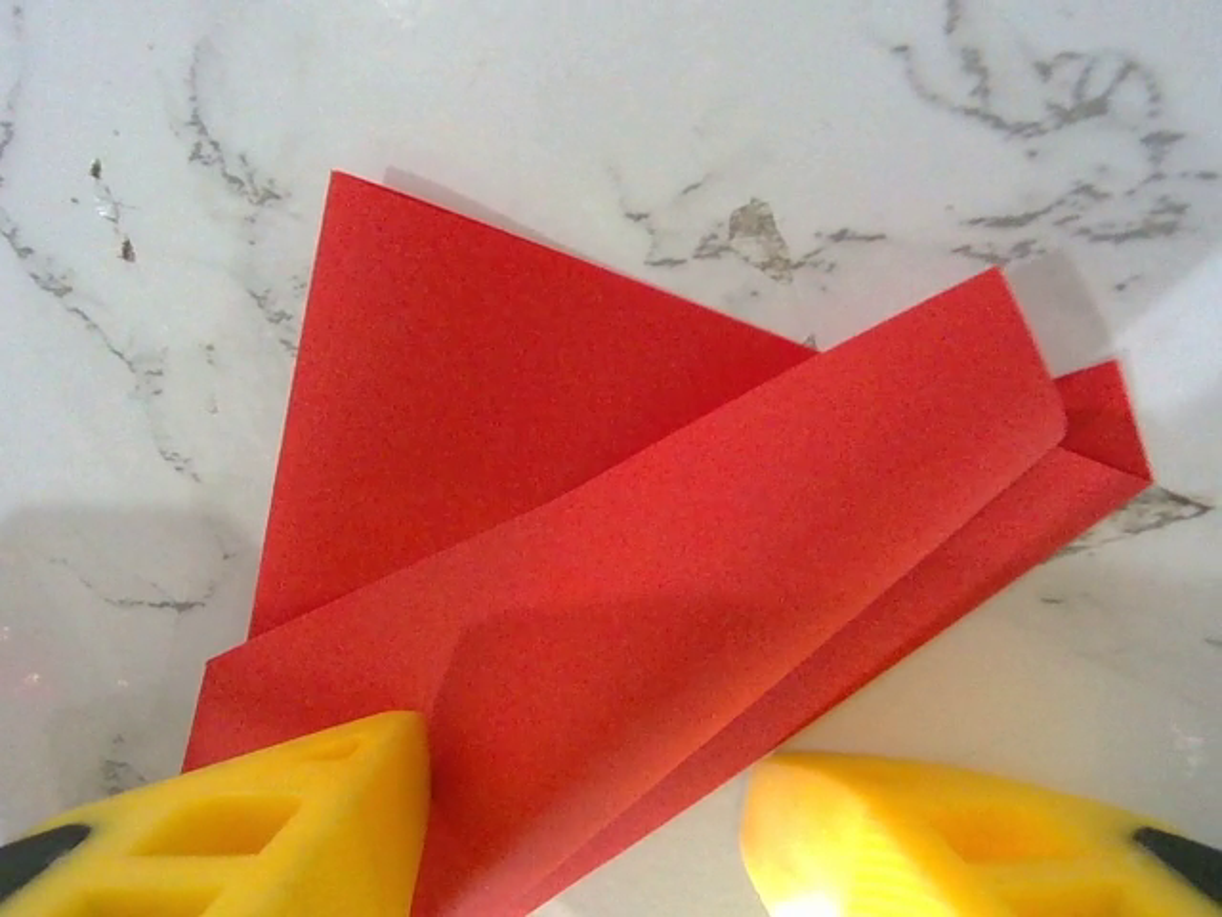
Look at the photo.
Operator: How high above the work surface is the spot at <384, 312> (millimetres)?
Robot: Its height is 0 mm.
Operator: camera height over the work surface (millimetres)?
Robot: It's 77 mm up.
